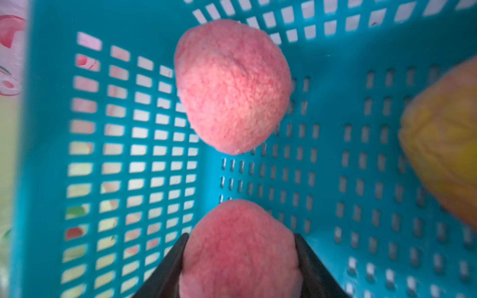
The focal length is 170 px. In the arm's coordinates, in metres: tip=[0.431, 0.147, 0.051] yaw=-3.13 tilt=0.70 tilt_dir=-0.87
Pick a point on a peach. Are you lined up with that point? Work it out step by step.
Peach: pixel (240, 257)
Where the gripper would land if it went straight down: (241, 243)
Offset right in the image: about 0.012 m
Offset up in the image: about 0.007 m (as if seen from straight overhead; perspective puts the point's pixel below the landing spot)
Image right, in the arm's axes = (cos(yaw), sin(yaw)) = (cos(-3.13), sin(-3.13)) = (-1.000, -0.012)
Image up, in the arm's axes = (-sin(yaw), cos(yaw)) = (0.012, -1.000)
Move = offset right * image right + offset up * image up = 0.012 * (-1.000, -0.012) + 0.007 * (0.012, -1.000) = (-0.012, -0.007) m
New position = tip + move = (0.431, 0.147) + (-0.012, -0.007) = (0.419, 0.140) m
Distance to move = sqrt((-0.012)^2 + (-0.007)^2) = 0.014 m
Lined up (within 0.02 m)? 0.014 < 0.02, so yes
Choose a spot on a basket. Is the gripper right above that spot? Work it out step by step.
Basket: pixel (361, 180)
Where the gripper would land if it went straight down: (241, 243)
Offset right in the image: about 0.061 m
Offset up in the image: about 0.032 m
Image right, in the arm's axes = (cos(yaw), sin(yaw)) = (cos(-3.13), sin(-3.13)) = (-1.000, -0.012)
Image up, in the arm's axes = (-sin(yaw), cos(yaw)) = (0.012, -1.000)
Move = offset right * image right + offset up * image up = 0.061 * (-1.000, -0.012) + 0.032 * (0.012, -1.000) = (-0.061, -0.033) m
New position = tip + move = (0.431, 0.147) + (-0.061, -0.033) = (0.370, 0.114) m
Distance to move = sqrt((-0.061)^2 + (-0.033)^2) = 0.069 m
Lined up (within 0.02 m)? 0.069 >= 0.02, so no
